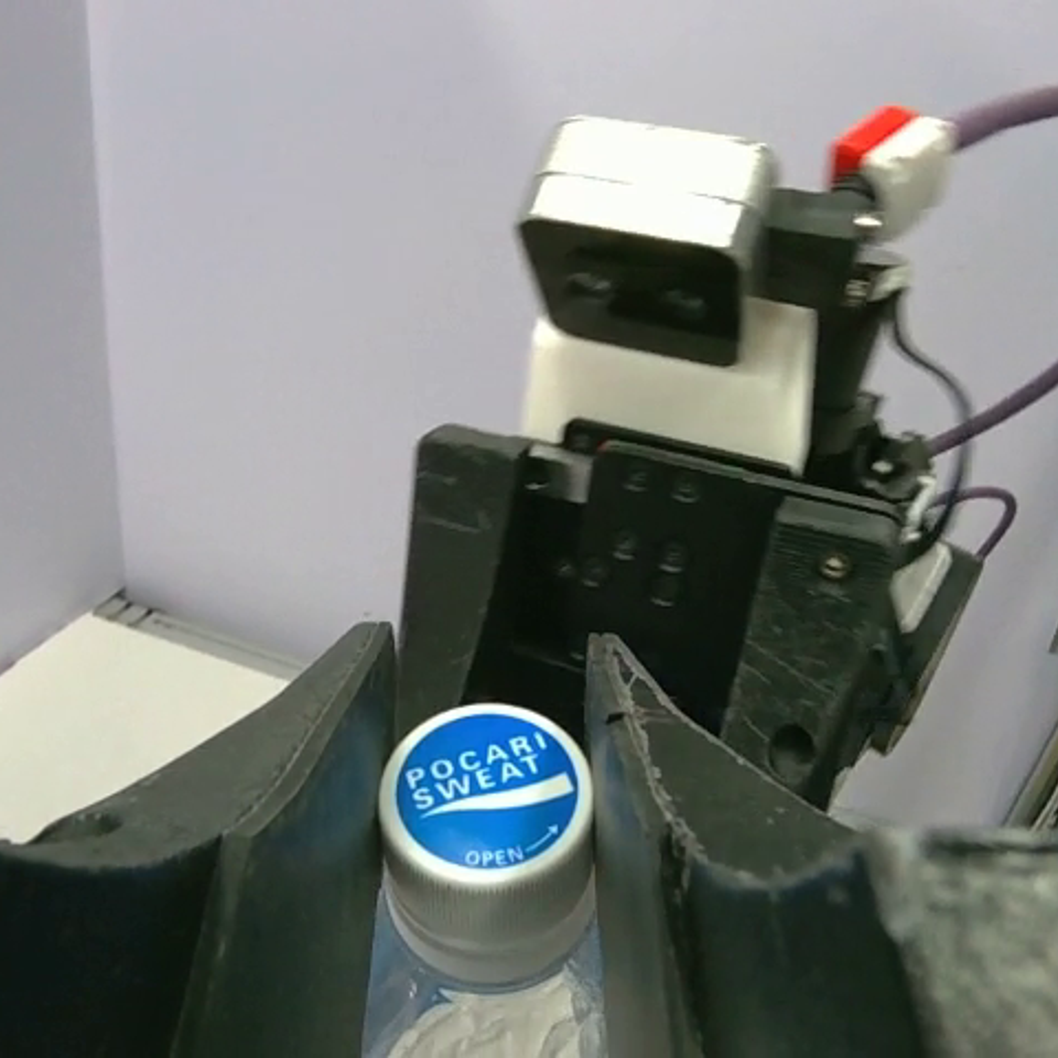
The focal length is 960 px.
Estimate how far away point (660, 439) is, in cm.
19.6
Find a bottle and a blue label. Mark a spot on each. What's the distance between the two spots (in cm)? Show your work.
Bottle: at (481, 959), depth ≈ 12.1 cm
Blue label: at (488, 772), depth ≈ 12.6 cm
Gap in the image plane ≈ 2.3 cm
Depth gap = 12.6 − 12.1 = 0.5 cm
Total distance = √(gap in the image plane² + depth gap²) = √(2.3² + 0.5²) = 2.4 cm
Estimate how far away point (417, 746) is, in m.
0.129
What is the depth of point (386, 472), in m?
1.004
